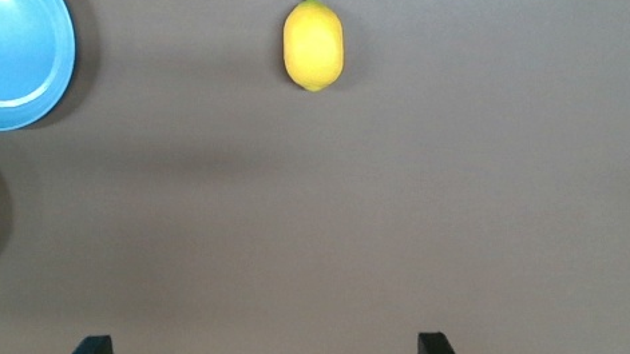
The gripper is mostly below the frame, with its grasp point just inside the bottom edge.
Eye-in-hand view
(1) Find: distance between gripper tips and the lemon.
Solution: 14.3 inches
